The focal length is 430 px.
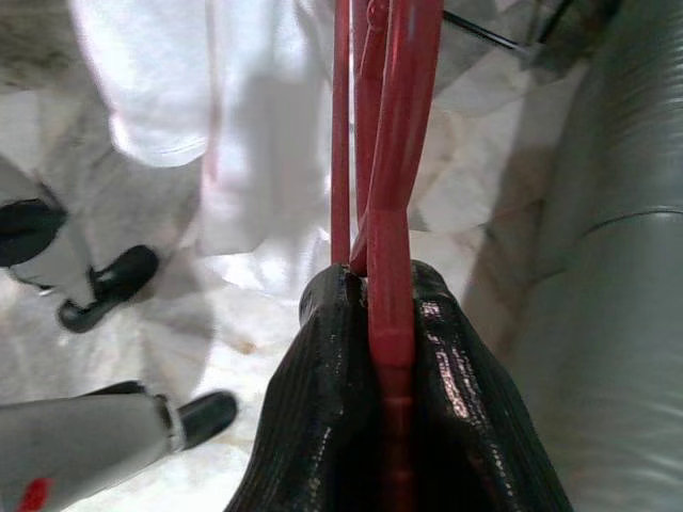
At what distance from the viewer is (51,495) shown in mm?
269

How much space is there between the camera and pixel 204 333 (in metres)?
0.754

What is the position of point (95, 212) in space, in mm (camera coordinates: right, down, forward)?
(-462, -83, 794)

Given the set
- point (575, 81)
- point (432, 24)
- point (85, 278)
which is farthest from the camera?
point (575, 81)

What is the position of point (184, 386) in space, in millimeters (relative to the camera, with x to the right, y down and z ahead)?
(-270, 219, 726)

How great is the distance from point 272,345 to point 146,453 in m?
0.389

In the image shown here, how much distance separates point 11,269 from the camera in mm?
444

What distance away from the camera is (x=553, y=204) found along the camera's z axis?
30.58 inches

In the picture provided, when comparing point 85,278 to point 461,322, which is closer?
point 461,322

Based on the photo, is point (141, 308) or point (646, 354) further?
point (141, 308)

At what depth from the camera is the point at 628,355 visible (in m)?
0.447

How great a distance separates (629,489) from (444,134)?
72.0 cm

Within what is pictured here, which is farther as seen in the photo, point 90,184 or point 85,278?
point 90,184

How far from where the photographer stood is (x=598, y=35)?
1.061 metres

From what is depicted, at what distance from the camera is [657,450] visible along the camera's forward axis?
0.405 m

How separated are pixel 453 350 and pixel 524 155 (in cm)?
99.1

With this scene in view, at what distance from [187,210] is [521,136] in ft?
2.398

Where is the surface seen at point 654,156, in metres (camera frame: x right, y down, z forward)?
(0.386, -0.126, 0.531)

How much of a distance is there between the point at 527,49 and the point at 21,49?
1.108 meters

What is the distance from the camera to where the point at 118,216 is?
2.609 feet

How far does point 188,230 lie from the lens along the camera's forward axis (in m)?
0.800

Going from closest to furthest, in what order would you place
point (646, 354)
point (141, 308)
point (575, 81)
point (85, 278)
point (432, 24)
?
point (432, 24) → point (646, 354) → point (85, 278) → point (141, 308) → point (575, 81)

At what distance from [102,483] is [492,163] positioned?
874mm
